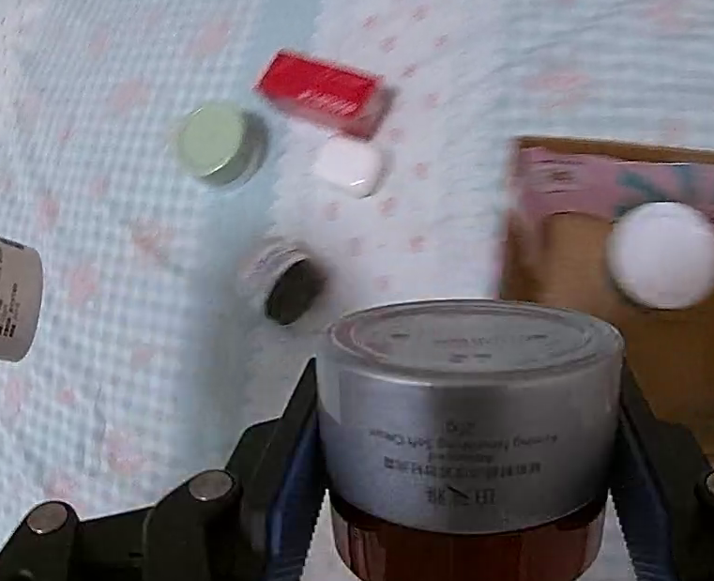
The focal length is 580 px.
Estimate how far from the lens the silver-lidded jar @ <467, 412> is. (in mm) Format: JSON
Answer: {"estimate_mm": 80}
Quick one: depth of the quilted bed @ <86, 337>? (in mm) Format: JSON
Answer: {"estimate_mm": 479}
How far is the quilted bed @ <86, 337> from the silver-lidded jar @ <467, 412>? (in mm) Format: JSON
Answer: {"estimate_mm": 477}
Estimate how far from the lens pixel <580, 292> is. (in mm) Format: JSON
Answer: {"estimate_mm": 358}
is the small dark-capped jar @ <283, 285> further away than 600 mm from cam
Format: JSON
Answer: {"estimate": false}
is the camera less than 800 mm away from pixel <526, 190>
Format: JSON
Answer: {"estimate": true}
